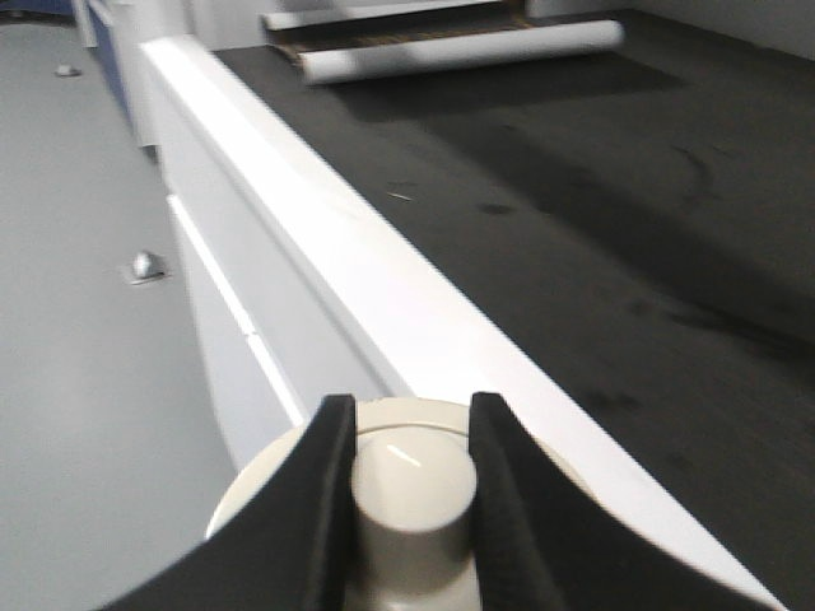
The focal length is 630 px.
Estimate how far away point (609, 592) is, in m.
0.063
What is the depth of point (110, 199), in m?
2.222
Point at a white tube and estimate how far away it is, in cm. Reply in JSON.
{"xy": [576, 38], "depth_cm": 79.3}
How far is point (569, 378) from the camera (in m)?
0.330
